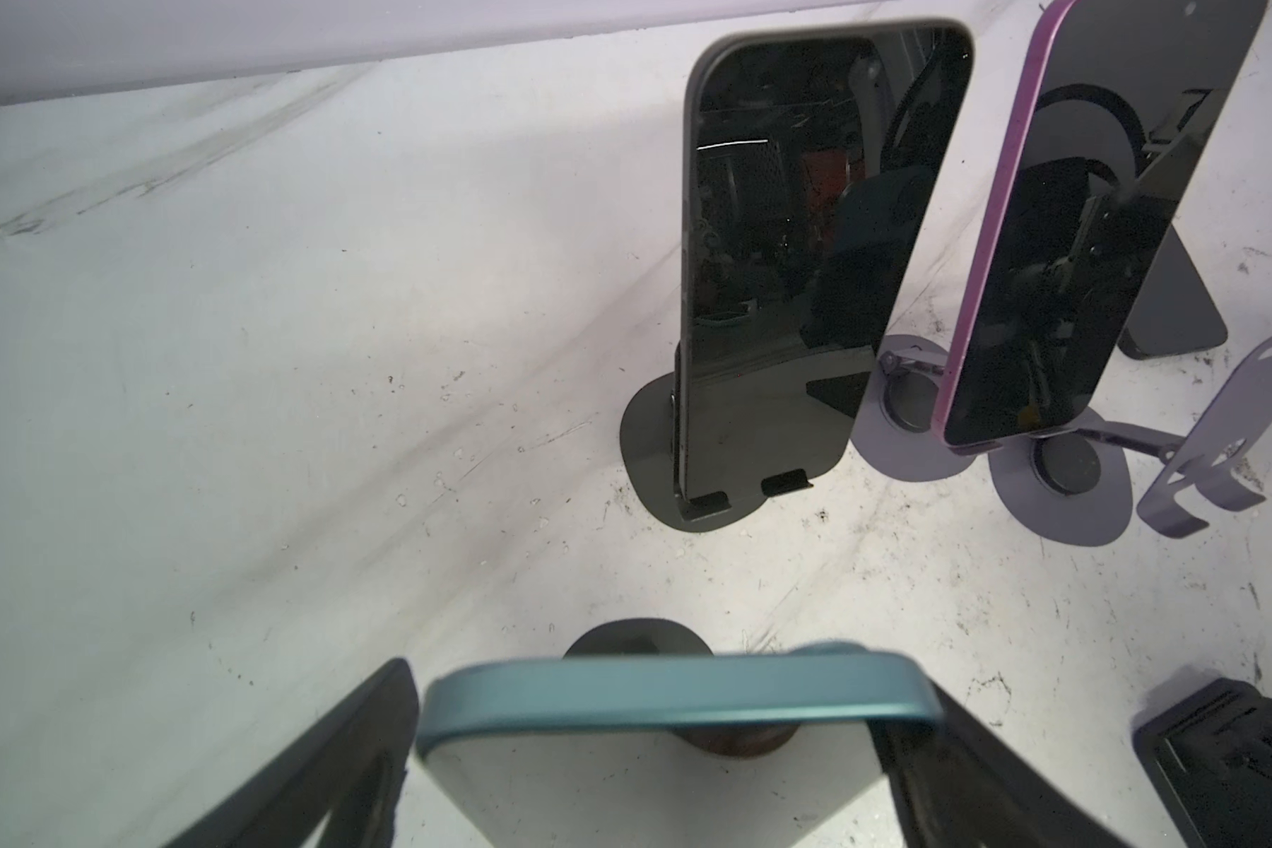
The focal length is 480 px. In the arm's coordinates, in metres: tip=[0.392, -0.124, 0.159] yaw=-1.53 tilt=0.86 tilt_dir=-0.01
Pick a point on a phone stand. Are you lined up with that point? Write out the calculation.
Phone stand: pixel (893, 439)
Going straight down, the gripper lands at: (648, 694)
Gap right in the image ~ 0.145 m
Gap up in the image ~ 0.101 m
Image right, in the arm's axes = (cos(yaw), sin(yaw)) = (cos(-1.53), sin(-1.53)) = (0.041, -0.999)
Image up, in the arm's axes = (-sin(yaw), cos(yaw)) = (0.999, 0.041)
Move = gap right * image right + gap up * image up = 0.145 * (0.041, -0.999) + 0.101 * (0.999, 0.041) = (0.107, -0.141) m
New position = tip + move = (0.392, -0.124) + (0.107, -0.141) = (0.499, -0.265) m
Distance to move = sqrt(0.107**2 + (-0.141)**2) = 0.177 m
Lined up (within 0.02 m)? 0.177 >= 0.02, so no
